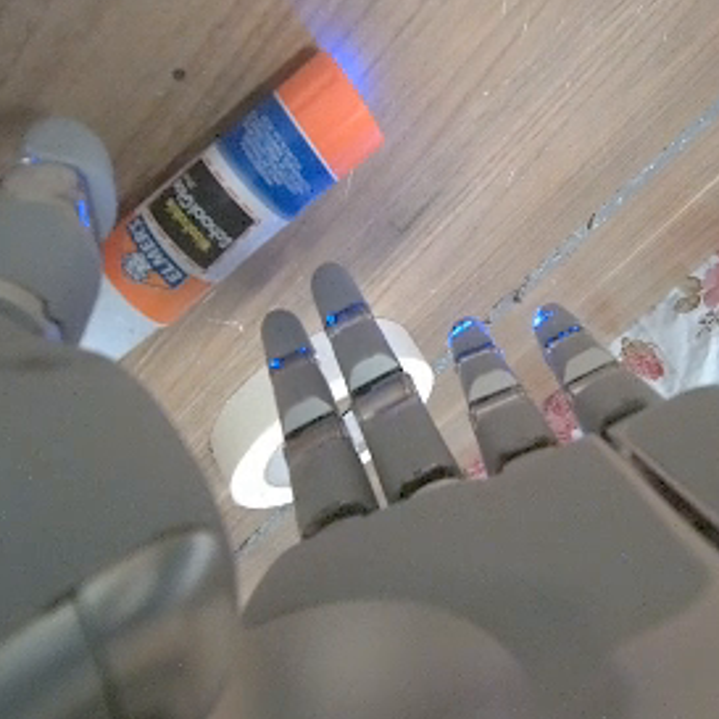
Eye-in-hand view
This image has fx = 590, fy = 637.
If a flash went off at the camera, which object would its light reach last, the orange cap @ (x=322, y=101) or the tape roll?
1. the tape roll
2. the orange cap
Answer: 1. the tape roll
Using a heat-style depth colormap where near is light and far is dark, would the tape roll or the orange cap @ (x=322, y=101) be the lighter patch? Choose the orange cap @ (x=322, y=101) or the tape roll.
1. the orange cap
2. the tape roll
Answer: 1. the orange cap
With 12 o'clock as straight ahead, which is closer to the direction of the tape roll for a viewer at the camera looking where it looks: 9 o'clock or 3 o'clock?
1. 3 o'clock
2. 9 o'clock
Answer: 2. 9 o'clock
If you slide a card upward over the picture from the bottom, which of the orange cap @ (x=322, y=101) or the tape roll disappears later?
1. the tape roll
2. the orange cap
Answer: 2. the orange cap
Suppose the tape roll gets flicked horizontally so it leaves the picture as soon as possible. Does it go right or left?
1. right
2. left
Answer: 2. left
